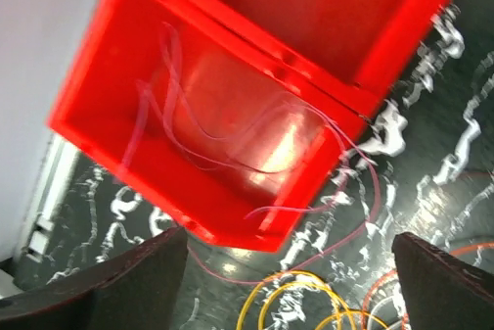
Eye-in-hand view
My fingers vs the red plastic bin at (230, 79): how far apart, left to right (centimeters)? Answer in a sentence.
The left-right offset of the red plastic bin at (230, 79) with respect to the end effector is 5 centimeters to the left.

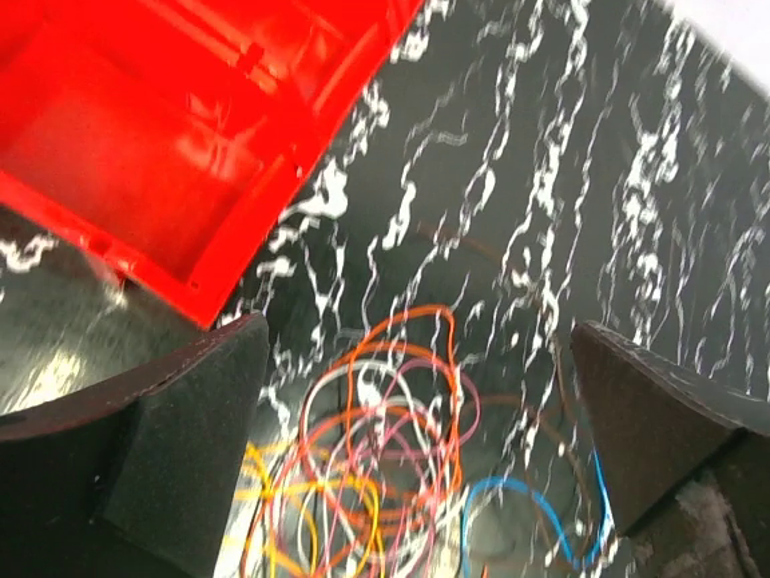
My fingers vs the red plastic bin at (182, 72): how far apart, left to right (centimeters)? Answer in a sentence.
The left-right offset of the red plastic bin at (182, 72) with respect to the end effector is 13 centimeters to the left.

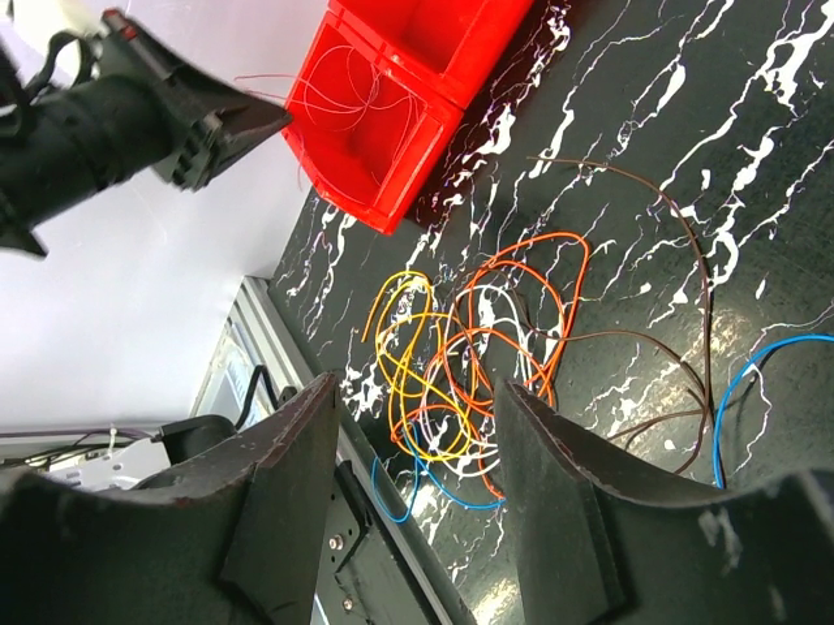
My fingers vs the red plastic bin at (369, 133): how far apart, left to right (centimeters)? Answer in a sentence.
The left-right offset of the red plastic bin at (369, 133) with respect to the end effector is 5 centimeters to the left.

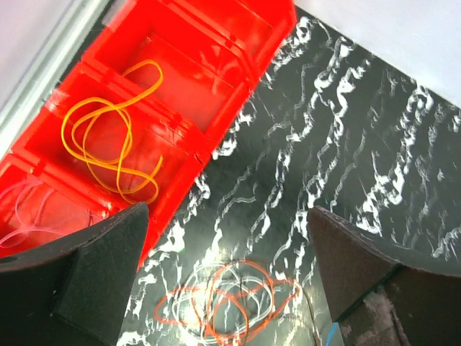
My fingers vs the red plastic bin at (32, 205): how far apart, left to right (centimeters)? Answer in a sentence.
The left-right offset of the red plastic bin at (32, 205) with respect to the end effector is 25 centimeters to the left.

